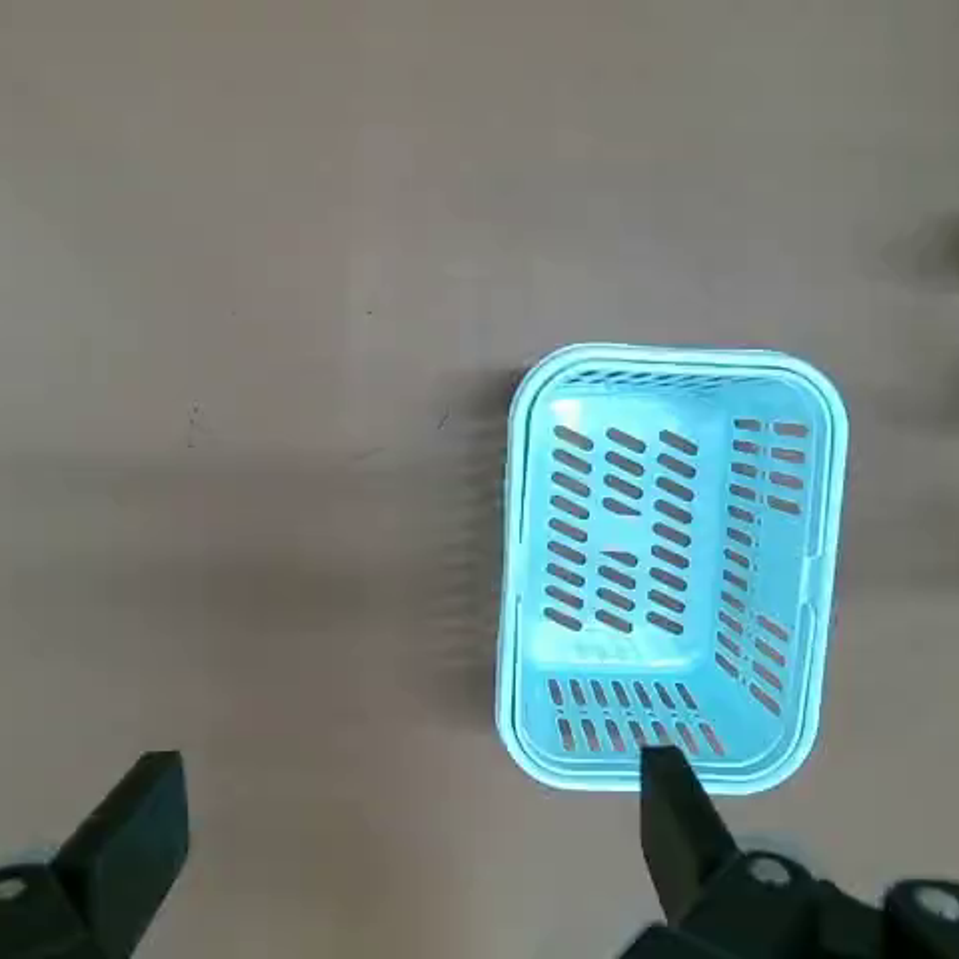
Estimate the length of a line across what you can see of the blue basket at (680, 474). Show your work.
Real size ≈ 19.8 cm
Edge pixels: (507, 563), (832, 576)
Size in the image = sqrt((832 - 507)^2 + (576 - 563)^2) = 325 px
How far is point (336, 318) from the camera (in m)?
0.593
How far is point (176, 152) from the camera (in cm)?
57.8
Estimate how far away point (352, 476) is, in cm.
60.7
